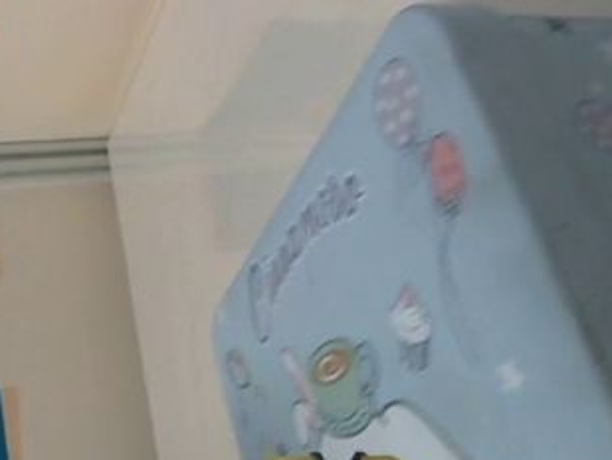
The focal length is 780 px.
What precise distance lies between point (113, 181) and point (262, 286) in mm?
606

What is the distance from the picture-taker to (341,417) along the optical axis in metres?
0.188

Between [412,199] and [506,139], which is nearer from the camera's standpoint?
[506,139]

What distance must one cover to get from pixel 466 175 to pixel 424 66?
0.023 meters

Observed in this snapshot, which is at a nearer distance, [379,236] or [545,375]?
[545,375]

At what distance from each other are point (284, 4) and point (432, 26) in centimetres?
24.8

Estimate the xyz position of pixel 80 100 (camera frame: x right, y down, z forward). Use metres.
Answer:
(-0.220, -0.127, 0.763)

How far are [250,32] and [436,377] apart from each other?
0.308m

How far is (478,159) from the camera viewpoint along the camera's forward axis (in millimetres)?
131

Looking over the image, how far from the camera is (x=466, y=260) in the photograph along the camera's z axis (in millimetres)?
136

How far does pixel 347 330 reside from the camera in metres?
0.180

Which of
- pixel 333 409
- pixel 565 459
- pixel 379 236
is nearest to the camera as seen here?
pixel 565 459

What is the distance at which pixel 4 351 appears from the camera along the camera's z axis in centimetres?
79.2

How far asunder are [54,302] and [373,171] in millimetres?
723

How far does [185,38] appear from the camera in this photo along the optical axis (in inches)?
20.79

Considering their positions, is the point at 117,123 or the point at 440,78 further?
the point at 117,123

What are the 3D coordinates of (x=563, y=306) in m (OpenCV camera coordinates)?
(0.039, 0.012, 0.117)

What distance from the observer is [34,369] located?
797mm

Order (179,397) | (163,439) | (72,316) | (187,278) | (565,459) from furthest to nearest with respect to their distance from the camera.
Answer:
(72,316)
(163,439)
(179,397)
(187,278)
(565,459)

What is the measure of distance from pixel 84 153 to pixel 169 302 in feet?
0.972

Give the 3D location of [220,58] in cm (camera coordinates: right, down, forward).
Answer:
(-5.1, -10.3, 46.8)

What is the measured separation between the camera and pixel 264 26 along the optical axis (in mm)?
400

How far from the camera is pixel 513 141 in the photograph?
0.129 meters
